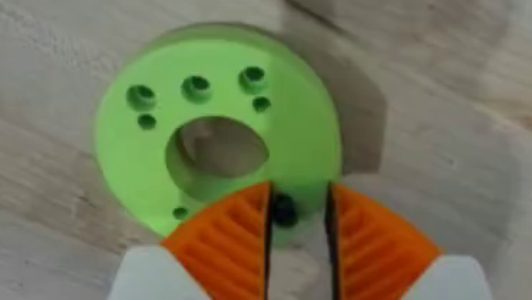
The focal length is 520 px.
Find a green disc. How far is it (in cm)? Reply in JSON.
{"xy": [215, 71], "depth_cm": 17.3}
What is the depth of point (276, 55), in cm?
17.3
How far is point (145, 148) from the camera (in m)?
0.20
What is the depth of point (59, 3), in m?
0.18
